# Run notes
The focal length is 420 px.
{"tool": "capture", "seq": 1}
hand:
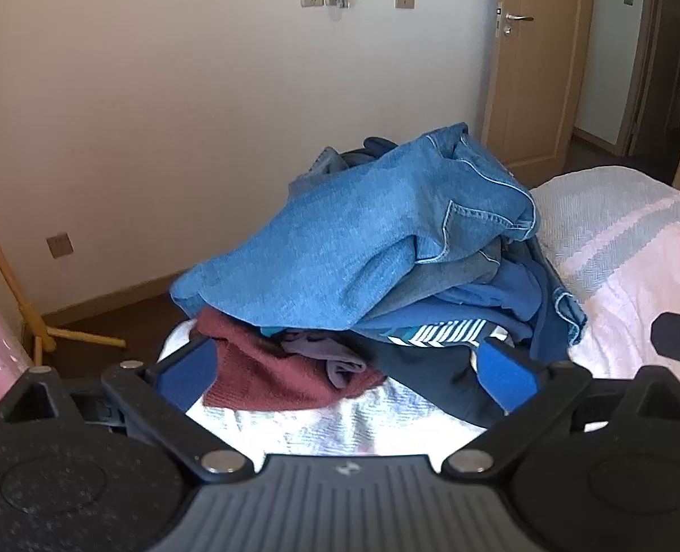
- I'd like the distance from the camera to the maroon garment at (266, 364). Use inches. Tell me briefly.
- Somewhere near 19.9 in.
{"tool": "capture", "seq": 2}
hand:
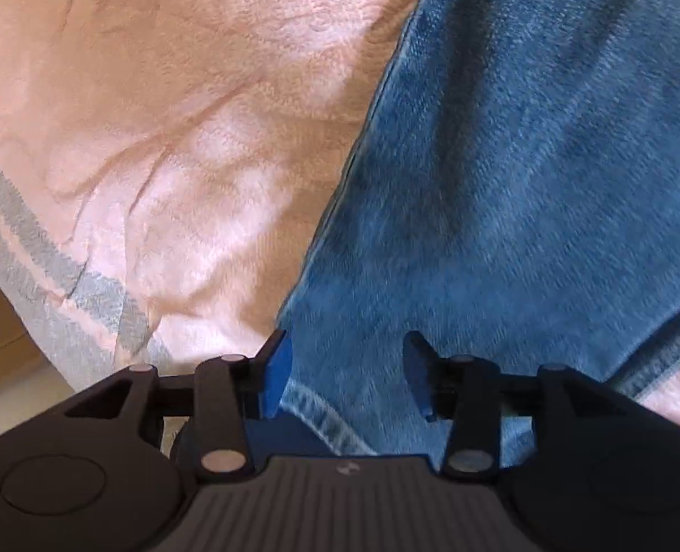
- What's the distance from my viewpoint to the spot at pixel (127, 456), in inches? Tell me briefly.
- Close to 2.4 in.
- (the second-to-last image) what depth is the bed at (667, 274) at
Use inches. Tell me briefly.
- I'd say 25.5 in.
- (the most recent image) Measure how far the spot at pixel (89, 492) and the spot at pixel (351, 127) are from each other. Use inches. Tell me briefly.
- It's about 6.6 in.
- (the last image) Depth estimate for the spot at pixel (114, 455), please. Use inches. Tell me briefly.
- Close to 2.4 in.
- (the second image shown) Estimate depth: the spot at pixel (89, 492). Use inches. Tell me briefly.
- 2.0 in.
